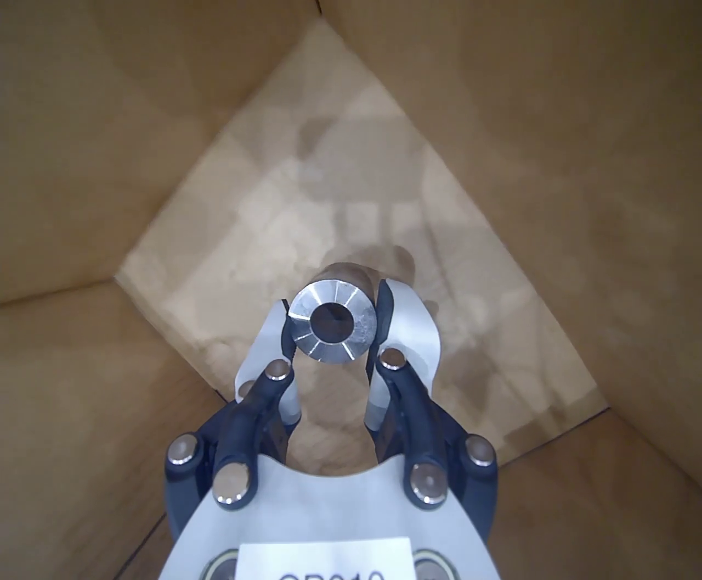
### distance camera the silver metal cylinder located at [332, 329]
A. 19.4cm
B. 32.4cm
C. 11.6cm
C. 11.6cm

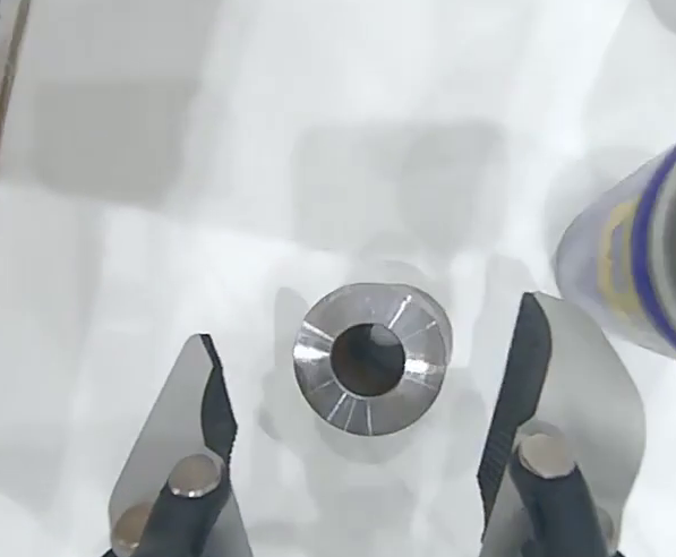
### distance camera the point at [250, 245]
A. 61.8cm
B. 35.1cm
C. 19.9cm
C. 19.9cm

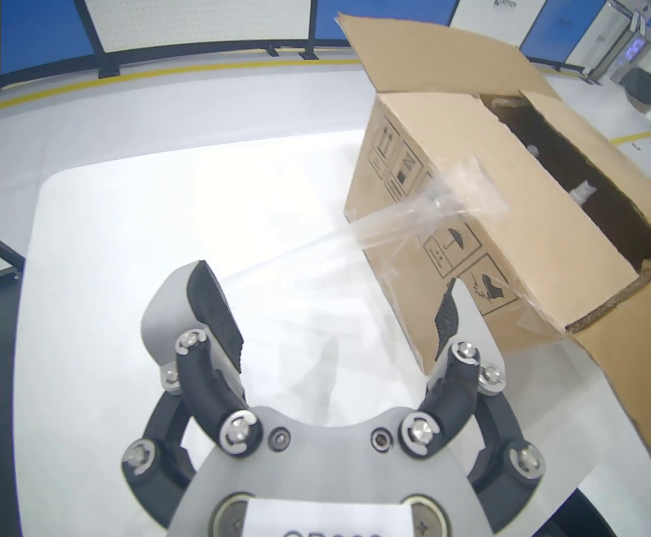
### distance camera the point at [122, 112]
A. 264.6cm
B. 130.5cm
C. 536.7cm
B. 130.5cm

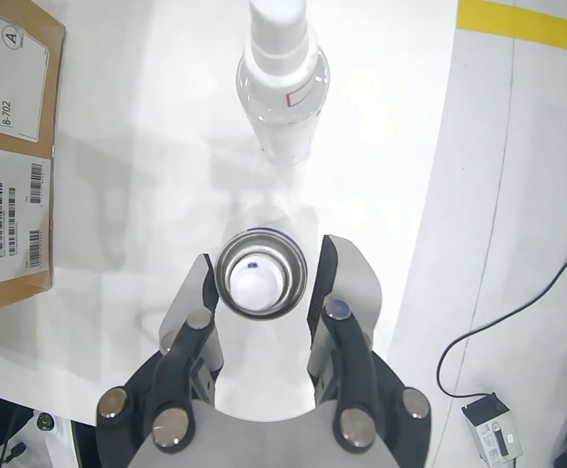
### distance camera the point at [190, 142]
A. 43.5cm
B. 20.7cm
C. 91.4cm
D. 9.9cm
B. 20.7cm

